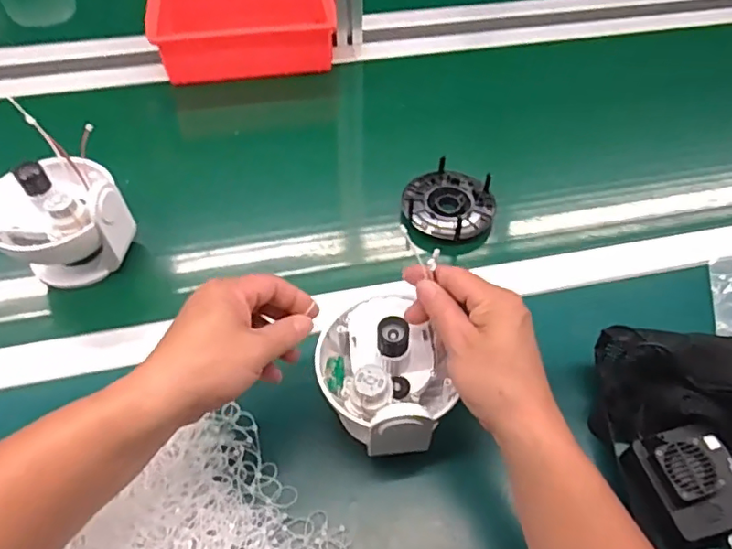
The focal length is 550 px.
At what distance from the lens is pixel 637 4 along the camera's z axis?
86.0 cm

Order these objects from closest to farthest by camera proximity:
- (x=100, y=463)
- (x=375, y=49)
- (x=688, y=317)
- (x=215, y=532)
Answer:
(x=100, y=463), (x=215, y=532), (x=688, y=317), (x=375, y=49)

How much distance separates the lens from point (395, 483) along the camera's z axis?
0.444 m

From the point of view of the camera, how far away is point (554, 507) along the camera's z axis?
32.5cm

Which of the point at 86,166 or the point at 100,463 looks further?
the point at 86,166

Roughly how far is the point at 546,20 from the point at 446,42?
172 mm

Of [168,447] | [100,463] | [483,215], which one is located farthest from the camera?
[483,215]

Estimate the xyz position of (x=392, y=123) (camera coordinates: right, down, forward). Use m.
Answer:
(0.047, -0.258, 0.944)

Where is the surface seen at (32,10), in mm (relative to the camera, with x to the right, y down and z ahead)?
(-593, -471, 1014)

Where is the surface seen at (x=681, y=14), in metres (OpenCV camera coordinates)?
(0.490, -0.405, 0.842)

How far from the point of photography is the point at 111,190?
0.521 m

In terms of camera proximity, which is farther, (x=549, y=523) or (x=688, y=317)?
(x=688, y=317)

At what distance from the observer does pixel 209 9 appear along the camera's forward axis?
0.820m

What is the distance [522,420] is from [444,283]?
4.42 inches

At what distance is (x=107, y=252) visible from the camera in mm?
546

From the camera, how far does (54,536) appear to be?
0.317 metres

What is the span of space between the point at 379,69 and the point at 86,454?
2.364ft

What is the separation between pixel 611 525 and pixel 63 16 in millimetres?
1183

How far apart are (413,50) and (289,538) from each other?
0.715 meters

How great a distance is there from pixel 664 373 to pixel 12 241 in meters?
0.581

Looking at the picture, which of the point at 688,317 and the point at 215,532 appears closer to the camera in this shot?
the point at 215,532

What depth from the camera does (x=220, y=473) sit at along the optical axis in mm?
434

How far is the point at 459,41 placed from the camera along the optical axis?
2.845 feet
